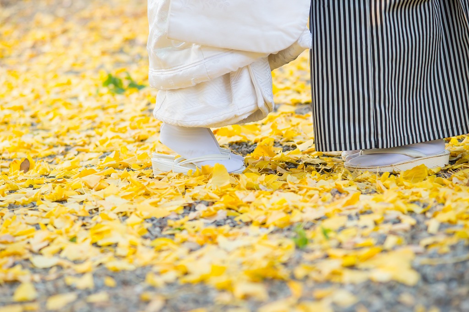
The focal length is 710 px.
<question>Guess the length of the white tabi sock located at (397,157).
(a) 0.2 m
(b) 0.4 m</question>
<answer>a</answer>
